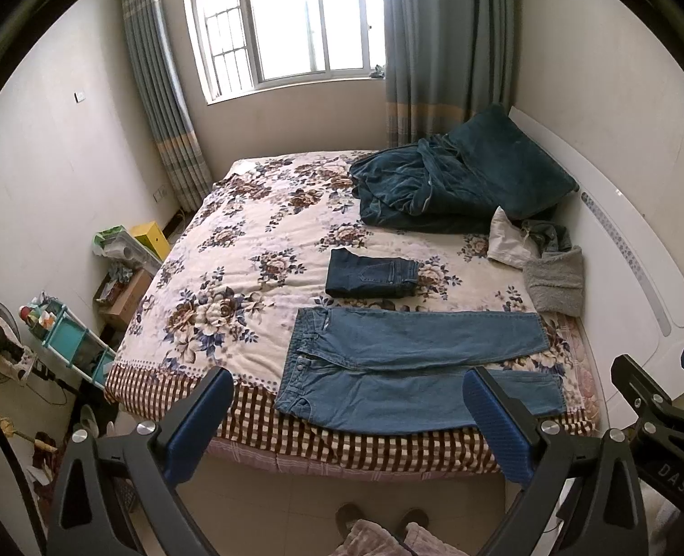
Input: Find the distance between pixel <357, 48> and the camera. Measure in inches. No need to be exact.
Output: Its depth is about 60 in.
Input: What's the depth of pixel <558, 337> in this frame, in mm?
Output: Its depth is about 771 mm.
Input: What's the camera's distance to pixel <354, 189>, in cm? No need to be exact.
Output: Estimated at 145 cm.
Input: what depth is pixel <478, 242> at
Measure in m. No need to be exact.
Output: Estimated at 1.12 m.
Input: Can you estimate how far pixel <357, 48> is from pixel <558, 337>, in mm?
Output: Straight line: 2168 mm.
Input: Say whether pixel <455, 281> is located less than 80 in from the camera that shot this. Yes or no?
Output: yes
